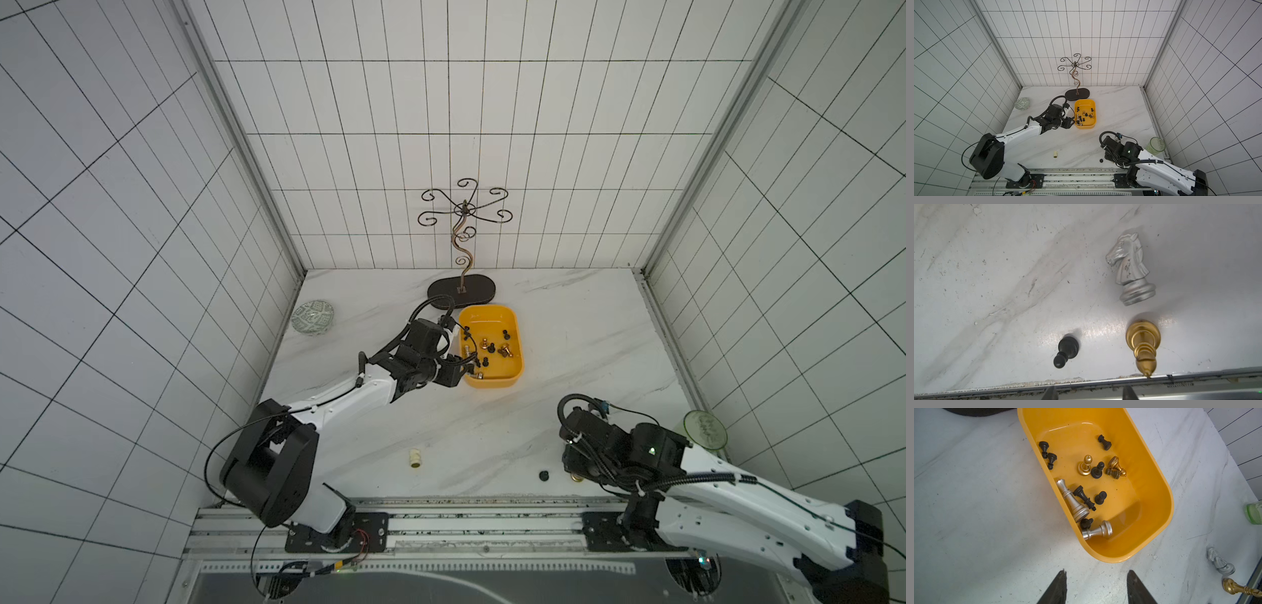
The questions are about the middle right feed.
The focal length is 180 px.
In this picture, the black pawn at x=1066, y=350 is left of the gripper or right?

Left

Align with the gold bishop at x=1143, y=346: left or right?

Right

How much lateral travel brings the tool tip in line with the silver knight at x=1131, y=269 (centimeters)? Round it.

Right: 3 cm

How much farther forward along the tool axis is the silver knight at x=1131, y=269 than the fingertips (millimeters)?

81 mm

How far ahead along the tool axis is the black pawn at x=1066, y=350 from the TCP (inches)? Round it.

3 in

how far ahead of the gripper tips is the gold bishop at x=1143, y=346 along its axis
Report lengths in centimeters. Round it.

4 cm

